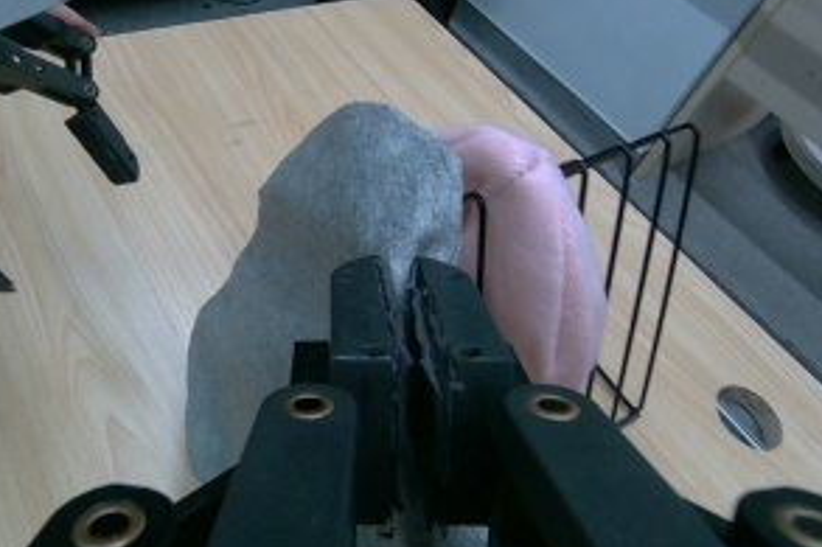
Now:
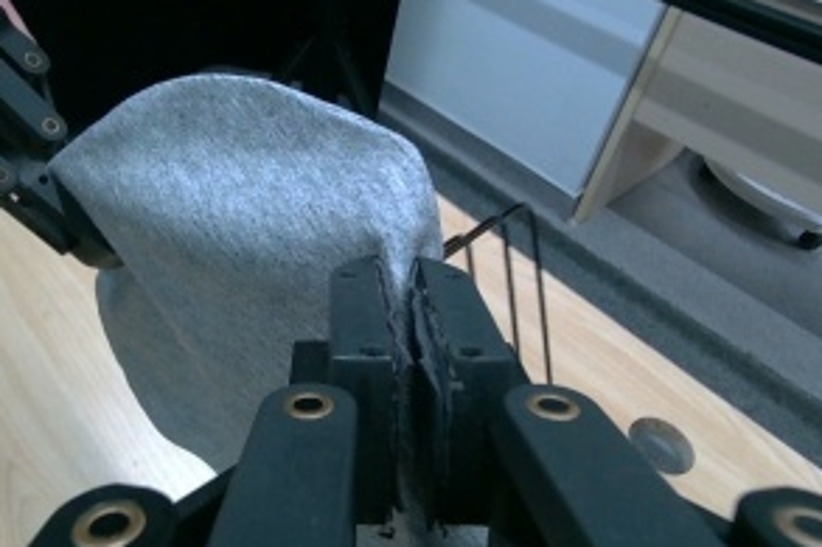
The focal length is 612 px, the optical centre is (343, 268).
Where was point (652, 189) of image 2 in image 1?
[720, 157]
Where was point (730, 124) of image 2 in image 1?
out of view
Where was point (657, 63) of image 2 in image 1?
[769, 17]
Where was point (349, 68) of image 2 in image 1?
out of view
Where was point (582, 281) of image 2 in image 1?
hidden
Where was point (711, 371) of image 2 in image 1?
hidden
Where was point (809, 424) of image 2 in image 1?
out of view
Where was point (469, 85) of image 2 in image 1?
[552, 14]
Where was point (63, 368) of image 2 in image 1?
[128, 231]
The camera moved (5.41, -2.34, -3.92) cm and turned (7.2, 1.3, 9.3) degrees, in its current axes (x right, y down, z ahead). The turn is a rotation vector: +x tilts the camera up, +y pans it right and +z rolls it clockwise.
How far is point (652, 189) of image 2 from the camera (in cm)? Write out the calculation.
Match in image 1: (720, 157)
Lens distortion: small
Corrected for the turn = (720, 157) rotated by (-7.2, -1.3, -9.3) degrees = (678, 180)
Parallax in x = 678 - 652 = 26 px
Pixels from centre = 678 - 343 = 335 px
Depth = (focal length * move right - pixels from centre * move ahead) / parallax = (612 * 5.41 - 335 * (-3.92)) / 26 = (3310.92 - (-1313.2)) / 26 = 4624.12 / 26 = 177.9 cm
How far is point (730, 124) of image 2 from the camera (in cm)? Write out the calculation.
Match in image 1: out of view, so can't triangulate
Estimated depth ~ 126.4 cm
